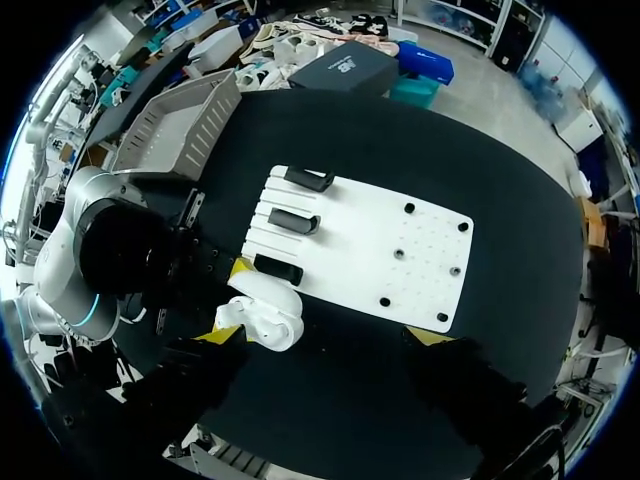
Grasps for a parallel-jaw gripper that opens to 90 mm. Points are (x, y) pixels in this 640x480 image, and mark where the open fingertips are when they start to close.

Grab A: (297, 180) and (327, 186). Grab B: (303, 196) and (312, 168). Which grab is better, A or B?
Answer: B

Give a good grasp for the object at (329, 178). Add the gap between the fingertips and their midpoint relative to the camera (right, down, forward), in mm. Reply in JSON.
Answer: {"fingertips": [[306, 197], [317, 169]], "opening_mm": 42, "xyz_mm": [-16, -90, 268]}

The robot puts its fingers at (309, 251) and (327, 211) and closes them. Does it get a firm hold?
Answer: Yes

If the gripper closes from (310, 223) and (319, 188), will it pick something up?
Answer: No

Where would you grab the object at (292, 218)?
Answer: [[292, 241], [302, 209]]

